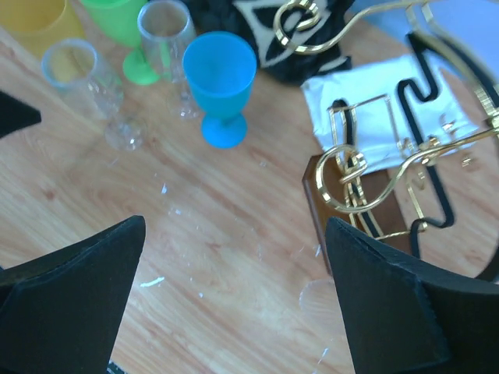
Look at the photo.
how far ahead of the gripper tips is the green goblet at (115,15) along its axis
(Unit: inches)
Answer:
It's 12 in.
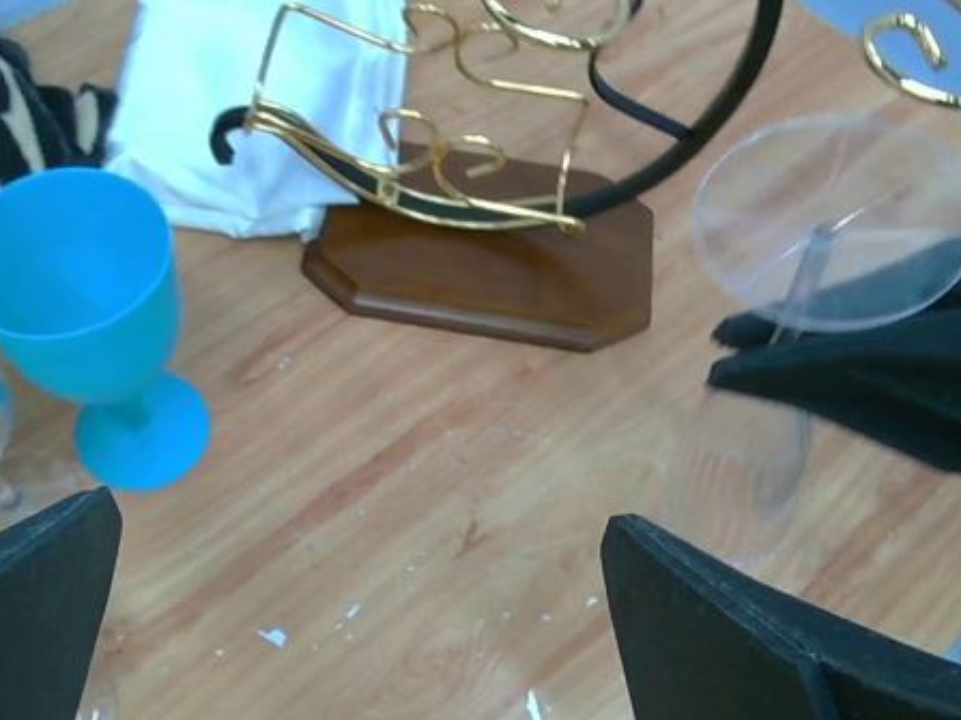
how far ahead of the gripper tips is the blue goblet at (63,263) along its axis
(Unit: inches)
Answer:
It's 8 in.
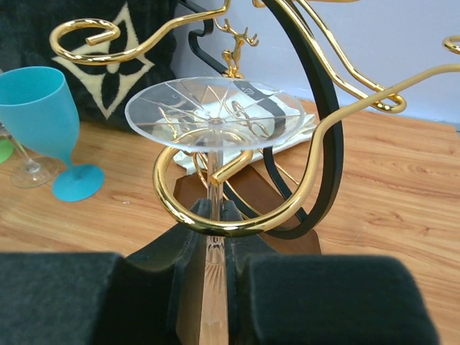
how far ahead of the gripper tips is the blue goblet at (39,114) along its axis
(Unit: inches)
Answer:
It's 6 in.
